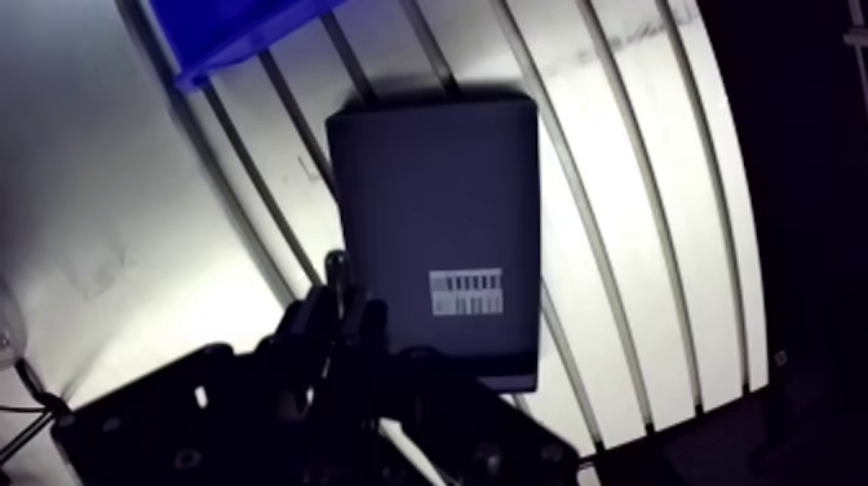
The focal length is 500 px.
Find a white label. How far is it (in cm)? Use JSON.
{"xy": [465, 291], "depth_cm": 35.0}
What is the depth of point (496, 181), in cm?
31.5
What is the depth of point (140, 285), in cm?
37.0
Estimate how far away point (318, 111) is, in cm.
31.1
